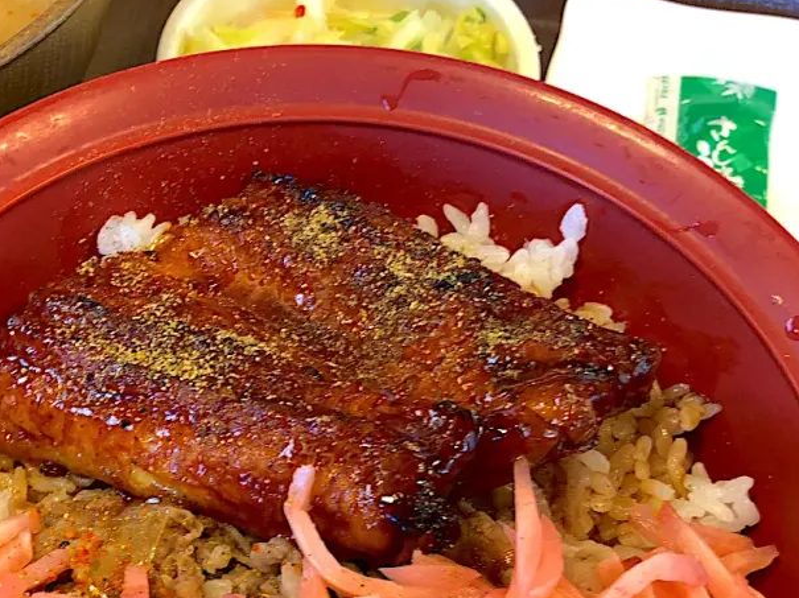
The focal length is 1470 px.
Q1. Depth-wise, which is further back, the grilled eel fillet at x=217, y=412 or the shredded cabbage salad at x=362, y=31? Tell me briefly.
A1. The shredded cabbage salad, it's more distant.

Q2. So how far away from us is the green condiment packet at x=717, y=124 in this picture? Tell me briefly.
A2. 0.323 meters.

